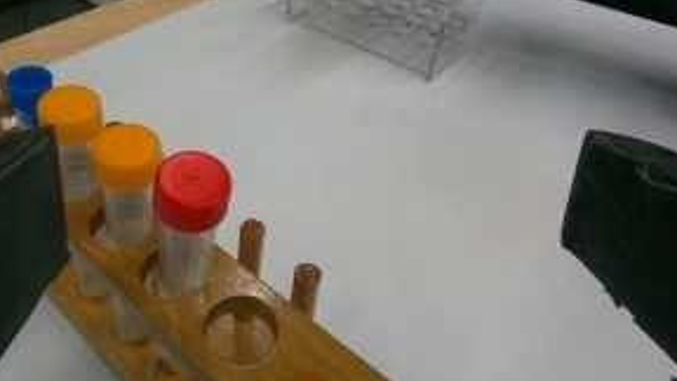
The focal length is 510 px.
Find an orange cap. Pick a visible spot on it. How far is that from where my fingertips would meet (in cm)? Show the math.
Where the fingertips would meet: at (309, 161), depth ≈ 11.4 cm
Orange cap: at (69, 107), depth ≈ 17.1 cm
Ahead = object depth − fingertip depth = 17.1 − 11.4 = 5.7 cm
Right of the fingertips ≈ -7.6 cm
Down from the fingertips ≈ -1.4 cm
Distance = √(ahead² + right² + down²) = √(5.7² + (-7.6)² + (-1.4)²) = 9.6 cm
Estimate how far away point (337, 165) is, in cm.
34.1
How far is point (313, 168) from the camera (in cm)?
33.8
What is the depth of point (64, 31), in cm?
50.2
